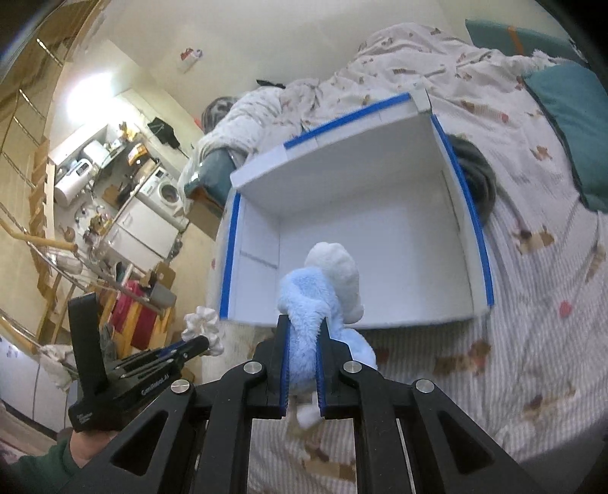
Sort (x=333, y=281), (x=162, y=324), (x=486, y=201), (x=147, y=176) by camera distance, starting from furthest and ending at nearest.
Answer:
(x=147, y=176), (x=162, y=324), (x=486, y=201), (x=333, y=281)

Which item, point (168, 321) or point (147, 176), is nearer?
point (168, 321)

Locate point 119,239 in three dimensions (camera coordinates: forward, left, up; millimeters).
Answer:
(1959, 1979, 263)

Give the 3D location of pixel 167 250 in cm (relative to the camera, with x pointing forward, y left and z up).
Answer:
(251.3, 164.7, 16.5)

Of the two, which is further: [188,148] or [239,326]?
[188,148]

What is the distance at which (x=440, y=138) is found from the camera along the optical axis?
199 millimetres

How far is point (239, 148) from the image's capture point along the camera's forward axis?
29.09 inches

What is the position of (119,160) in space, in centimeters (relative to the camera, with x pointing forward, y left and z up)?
(228.1, 254.9, 144.2)

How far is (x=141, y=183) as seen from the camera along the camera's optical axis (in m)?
2.333

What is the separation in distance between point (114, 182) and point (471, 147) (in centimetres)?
362.9

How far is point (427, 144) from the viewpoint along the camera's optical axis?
25.7 cm

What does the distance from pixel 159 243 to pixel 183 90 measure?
1.784 m

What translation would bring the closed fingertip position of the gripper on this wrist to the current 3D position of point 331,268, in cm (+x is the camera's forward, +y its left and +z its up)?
(2.2, -1.8, 3.4)

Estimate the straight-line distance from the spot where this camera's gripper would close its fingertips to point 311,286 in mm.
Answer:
26

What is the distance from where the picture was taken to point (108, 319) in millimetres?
1361

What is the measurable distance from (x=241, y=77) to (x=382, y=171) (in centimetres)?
161.7

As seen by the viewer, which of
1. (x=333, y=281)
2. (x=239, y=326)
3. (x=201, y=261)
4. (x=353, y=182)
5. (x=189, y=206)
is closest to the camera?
(x=333, y=281)

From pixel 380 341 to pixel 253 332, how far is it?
0.749 ft

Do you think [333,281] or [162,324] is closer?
[333,281]

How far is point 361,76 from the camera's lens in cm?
81.7

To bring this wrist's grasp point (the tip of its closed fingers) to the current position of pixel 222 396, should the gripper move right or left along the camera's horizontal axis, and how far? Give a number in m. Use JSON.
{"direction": "left", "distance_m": 0.026}

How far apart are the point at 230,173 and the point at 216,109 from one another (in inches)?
22.40

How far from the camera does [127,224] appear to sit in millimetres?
2084

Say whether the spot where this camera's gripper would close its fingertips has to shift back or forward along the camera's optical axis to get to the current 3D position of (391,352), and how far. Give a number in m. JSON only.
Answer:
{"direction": "forward", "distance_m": 0.144}

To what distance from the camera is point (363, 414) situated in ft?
0.183

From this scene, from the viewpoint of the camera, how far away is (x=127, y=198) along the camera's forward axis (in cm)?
227.5

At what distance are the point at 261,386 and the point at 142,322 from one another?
1.823m
